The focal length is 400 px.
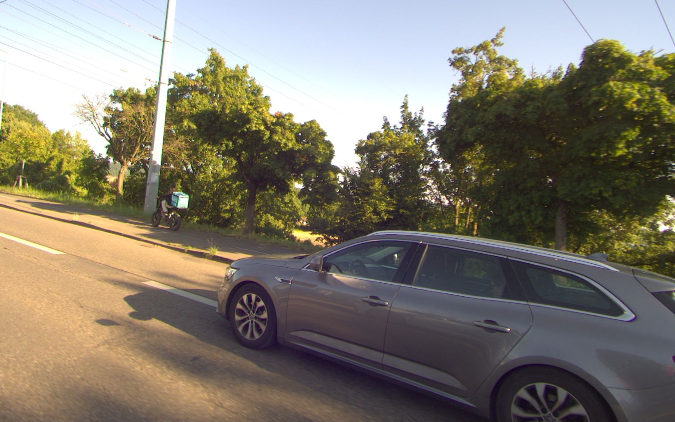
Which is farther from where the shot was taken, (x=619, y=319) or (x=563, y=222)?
(x=563, y=222)

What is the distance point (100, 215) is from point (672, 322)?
1795 cm

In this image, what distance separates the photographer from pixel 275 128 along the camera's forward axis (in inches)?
518

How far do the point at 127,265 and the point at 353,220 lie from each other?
12.4 m

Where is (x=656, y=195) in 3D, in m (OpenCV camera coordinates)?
(6.51, -0.30, 8.58)

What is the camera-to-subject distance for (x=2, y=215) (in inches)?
512

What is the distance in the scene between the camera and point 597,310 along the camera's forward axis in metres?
2.88

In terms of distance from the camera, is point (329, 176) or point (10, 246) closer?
point (10, 246)

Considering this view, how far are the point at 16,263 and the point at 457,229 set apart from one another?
1146 centimetres

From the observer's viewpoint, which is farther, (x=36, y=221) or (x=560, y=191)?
(x=36, y=221)

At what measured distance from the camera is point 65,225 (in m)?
12.9

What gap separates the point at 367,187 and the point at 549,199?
9.26 meters

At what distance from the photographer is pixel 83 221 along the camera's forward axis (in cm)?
1327

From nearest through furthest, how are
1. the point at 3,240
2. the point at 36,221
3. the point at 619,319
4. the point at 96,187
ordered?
the point at 619,319 < the point at 3,240 < the point at 36,221 < the point at 96,187

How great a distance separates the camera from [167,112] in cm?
2022

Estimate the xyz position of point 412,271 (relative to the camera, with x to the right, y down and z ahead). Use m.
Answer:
(0.92, 0.72, 5.02)

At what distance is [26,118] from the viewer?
6905 centimetres

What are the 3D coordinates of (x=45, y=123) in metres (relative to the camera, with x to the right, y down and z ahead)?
(-56.85, -16.29, 75.65)

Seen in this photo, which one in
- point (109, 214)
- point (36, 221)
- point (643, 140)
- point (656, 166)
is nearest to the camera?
point (643, 140)

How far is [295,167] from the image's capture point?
45.0 feet

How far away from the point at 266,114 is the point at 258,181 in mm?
3142

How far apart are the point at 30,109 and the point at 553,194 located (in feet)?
299

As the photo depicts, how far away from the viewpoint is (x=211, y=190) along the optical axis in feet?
66.4
